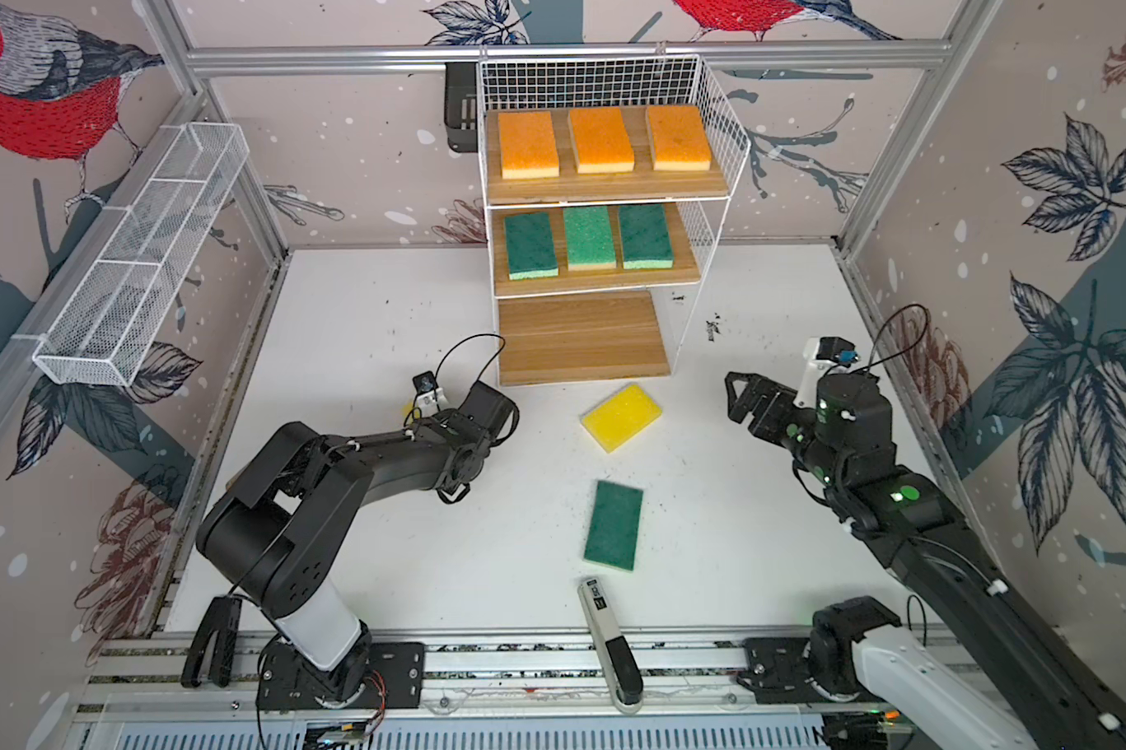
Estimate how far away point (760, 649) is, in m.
0.76
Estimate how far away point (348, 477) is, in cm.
47.9
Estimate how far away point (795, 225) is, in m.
1.25
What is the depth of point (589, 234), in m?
0.88
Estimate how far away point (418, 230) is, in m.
1.25
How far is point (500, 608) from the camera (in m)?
0.80
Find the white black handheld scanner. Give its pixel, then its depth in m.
(614, 655), 0.715 m
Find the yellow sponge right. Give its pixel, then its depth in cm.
(615, 420), 96.5 cm
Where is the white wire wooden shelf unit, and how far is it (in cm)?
(608, 187), 72.9 cm
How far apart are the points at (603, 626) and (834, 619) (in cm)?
26.7
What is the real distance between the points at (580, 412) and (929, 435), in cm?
59.7
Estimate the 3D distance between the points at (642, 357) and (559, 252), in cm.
31.0
